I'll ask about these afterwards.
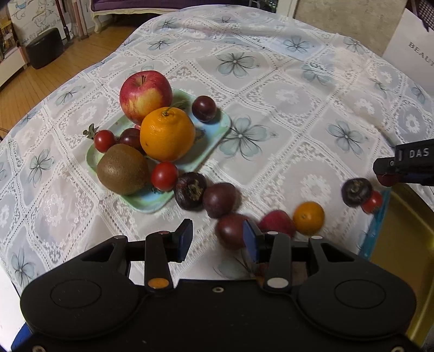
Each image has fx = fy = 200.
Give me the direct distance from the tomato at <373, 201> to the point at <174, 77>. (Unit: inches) 14.7 inches
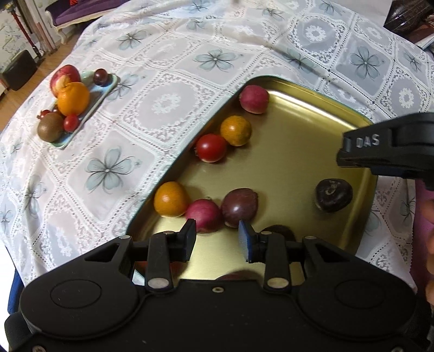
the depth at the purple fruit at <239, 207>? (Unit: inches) 7.6 inches
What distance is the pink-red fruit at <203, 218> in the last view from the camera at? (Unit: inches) 7.4 inches
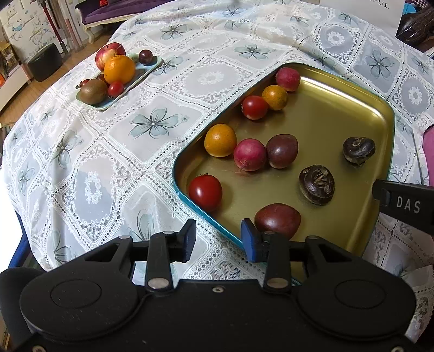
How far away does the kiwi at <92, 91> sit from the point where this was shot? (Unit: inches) 12.2 inches
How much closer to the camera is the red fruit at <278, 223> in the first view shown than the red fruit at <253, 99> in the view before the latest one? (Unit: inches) 2.4 inches
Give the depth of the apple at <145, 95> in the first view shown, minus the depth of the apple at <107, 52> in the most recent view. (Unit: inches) -4.1 inches
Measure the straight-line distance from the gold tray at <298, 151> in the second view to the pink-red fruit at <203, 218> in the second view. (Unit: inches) 5.9 inches
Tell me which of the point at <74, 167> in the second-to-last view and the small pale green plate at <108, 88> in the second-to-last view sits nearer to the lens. The point at <74, 167> in the second-to-last view
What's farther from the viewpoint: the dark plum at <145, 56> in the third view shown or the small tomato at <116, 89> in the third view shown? The dark plum
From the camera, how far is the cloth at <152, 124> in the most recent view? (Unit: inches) 11.1 inches
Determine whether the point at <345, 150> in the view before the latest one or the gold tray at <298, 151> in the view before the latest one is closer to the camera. The point at <345, 150> in the view before the latest one
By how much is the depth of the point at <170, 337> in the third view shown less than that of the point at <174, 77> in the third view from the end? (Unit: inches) 11.5 inches
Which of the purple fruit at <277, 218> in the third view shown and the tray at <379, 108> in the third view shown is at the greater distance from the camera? The tray
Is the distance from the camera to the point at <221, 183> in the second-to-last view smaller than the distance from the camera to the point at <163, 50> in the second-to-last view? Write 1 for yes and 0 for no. 1
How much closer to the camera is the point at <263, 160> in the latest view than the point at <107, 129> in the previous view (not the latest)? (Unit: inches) 3.0 inches
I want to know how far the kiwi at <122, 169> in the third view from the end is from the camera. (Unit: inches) 8.0 inches
